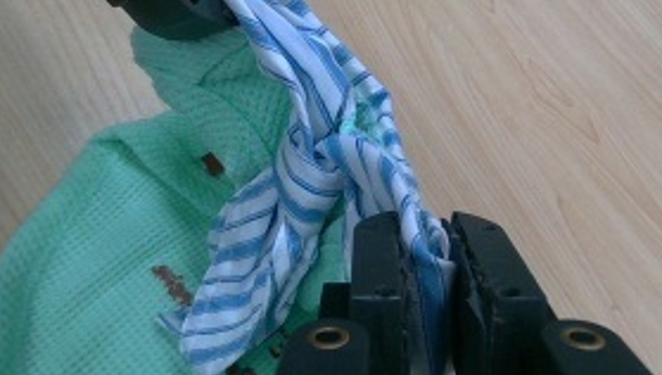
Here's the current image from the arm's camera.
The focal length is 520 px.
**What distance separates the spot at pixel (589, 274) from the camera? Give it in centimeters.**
About 22.8 cm from the camera.

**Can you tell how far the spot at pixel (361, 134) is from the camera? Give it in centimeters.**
Estimated at 10.9 cm.

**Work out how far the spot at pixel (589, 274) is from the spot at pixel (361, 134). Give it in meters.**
About 0.173 m, straight-line.

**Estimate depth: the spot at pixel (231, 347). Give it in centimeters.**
12.4 cm or so.

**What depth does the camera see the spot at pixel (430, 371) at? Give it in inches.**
3.3 in or so.

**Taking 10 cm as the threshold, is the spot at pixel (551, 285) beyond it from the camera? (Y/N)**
Y.

